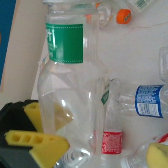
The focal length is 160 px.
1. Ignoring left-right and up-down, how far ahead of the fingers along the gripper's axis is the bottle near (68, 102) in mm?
44
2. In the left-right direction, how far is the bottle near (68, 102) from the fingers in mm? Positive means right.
-1
